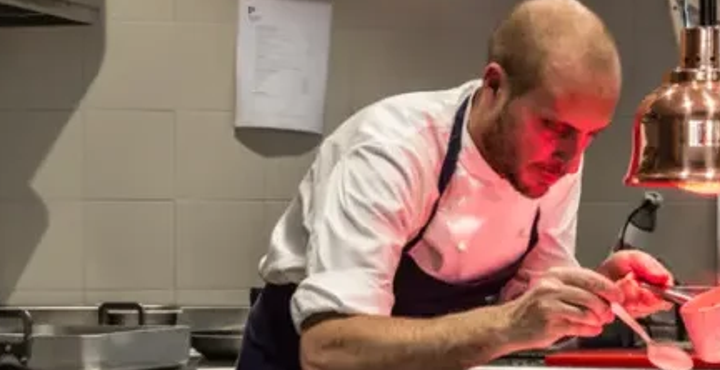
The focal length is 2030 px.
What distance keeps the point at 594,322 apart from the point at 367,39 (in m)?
2.63

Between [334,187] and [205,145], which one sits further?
[205,145]

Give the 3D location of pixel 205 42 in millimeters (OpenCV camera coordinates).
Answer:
(-410, -380, 5430)

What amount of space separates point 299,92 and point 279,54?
0.37 ft

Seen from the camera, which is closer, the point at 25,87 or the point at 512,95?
the point at 512,95

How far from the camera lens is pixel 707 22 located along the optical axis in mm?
3034

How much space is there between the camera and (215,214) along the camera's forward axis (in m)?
5.43

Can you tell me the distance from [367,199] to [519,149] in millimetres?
241

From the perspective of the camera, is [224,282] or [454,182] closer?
[454,182]

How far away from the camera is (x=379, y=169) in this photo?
311 cm

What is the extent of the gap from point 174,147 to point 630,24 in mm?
1255

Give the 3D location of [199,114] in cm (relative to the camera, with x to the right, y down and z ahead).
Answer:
(-43, -19, 544)

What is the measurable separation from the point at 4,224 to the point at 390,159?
101 inches

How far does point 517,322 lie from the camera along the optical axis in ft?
9.35

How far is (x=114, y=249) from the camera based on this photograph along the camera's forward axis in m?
5.47

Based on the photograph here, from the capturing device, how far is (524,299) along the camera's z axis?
9.36 ft

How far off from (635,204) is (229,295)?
111cm

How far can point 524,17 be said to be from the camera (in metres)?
3.01

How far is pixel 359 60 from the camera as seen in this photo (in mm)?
5362

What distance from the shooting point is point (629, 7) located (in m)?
5.24

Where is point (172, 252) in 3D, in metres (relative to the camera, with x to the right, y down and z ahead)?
(-0.50, 0.18, 5.45)
